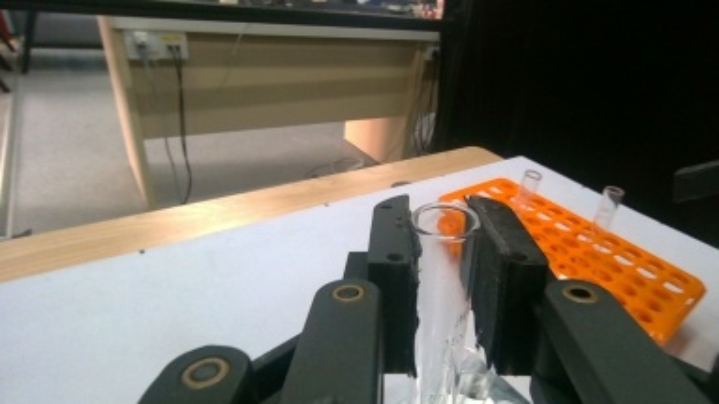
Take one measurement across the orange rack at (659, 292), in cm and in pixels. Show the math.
True size ≈ 24.3 cm
Edges: (483, 182), (685, 316)
Size in pixels = √((685 - 483)² + (316 - 182)²) = 242 px
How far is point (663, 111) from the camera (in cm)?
104.6
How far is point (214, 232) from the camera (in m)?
0.454
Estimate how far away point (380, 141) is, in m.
2.201
